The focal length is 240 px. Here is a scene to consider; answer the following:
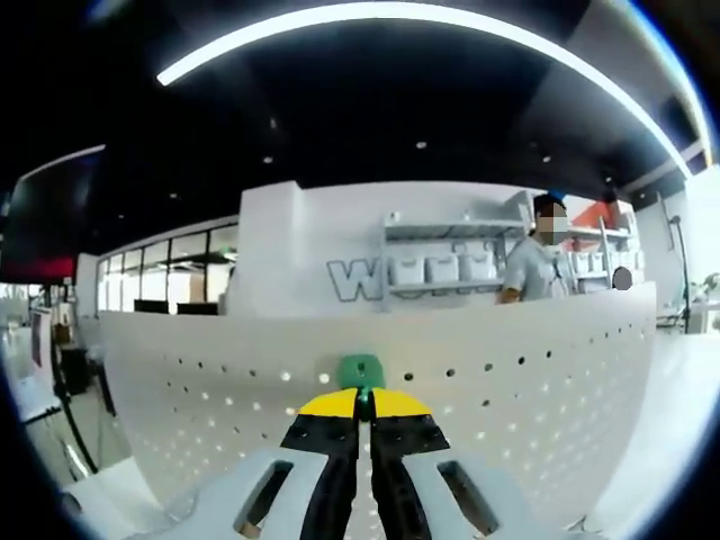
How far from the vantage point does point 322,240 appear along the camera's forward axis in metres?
2.74

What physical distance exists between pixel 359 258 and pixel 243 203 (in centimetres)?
162.0

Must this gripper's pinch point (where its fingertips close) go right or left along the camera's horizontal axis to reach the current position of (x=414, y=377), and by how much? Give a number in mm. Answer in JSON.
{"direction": "right", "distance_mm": 19}

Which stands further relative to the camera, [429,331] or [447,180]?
[447,180]

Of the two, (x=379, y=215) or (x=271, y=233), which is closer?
(x=271, y=233)

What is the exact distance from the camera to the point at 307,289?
2.66 metres

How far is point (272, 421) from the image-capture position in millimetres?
135

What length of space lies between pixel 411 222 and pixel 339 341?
6.773ft

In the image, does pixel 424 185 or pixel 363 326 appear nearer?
pixel 363 326

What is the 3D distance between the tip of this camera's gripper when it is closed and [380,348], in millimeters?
17

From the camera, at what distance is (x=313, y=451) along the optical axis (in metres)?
0.06

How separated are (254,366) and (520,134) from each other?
285.5 cm

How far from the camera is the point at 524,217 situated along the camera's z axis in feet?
6.55

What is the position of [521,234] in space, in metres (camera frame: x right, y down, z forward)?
(1.858, -0.521, 2.355)

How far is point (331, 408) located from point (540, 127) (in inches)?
113.84

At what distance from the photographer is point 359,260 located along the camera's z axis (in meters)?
2.68

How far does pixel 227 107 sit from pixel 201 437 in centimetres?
233.4

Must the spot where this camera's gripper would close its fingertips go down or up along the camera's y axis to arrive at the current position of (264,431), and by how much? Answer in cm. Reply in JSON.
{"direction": "down", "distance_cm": 5.5}

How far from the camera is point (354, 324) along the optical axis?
5.41 inches

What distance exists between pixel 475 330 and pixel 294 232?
264.9cm

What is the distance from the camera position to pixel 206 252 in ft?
10.90

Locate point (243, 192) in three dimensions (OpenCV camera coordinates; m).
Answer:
(-1.547, -1.096, 2.639)

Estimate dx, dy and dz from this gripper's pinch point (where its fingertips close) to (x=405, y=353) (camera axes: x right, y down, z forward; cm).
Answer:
(1.3, -1.1, 0.6)

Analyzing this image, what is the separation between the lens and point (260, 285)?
2.45m

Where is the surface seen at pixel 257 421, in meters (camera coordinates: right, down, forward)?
(-0.077, 0.102, 0.136)
